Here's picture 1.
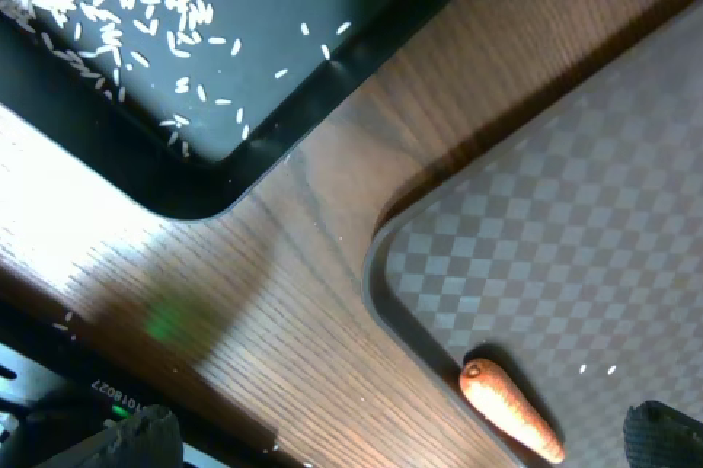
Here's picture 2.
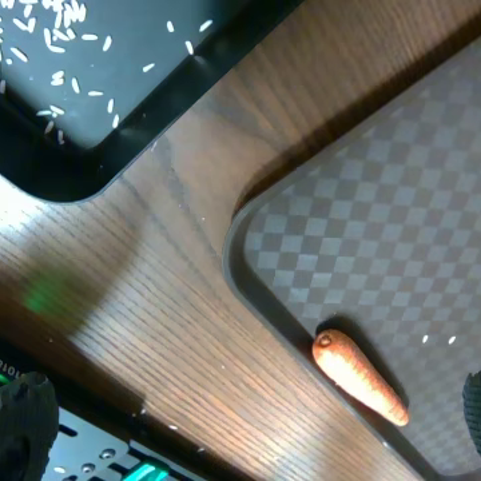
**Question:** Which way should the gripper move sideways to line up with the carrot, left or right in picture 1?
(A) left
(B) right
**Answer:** B

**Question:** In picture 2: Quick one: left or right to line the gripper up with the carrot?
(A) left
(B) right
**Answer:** B

